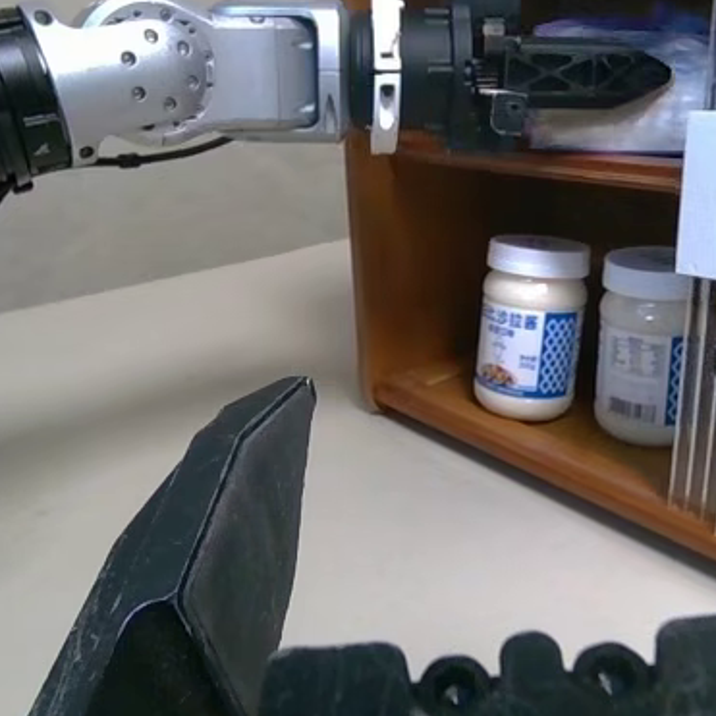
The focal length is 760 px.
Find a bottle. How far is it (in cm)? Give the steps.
Pixel: (533, 286)
Opposite edges: (522, 420), (541, 235)
Span in pixels = sqrt((541 - 522)**2 + (420 - 235)**2) = 186 px
Physical span ~ 9.9 cm
Distance from the camera = focal length * physical span / span in pixels = 760 * 9.9 / 186 = 40.5 cm
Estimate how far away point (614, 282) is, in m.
0.369
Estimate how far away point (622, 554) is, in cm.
33.7
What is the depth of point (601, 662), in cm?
6.1
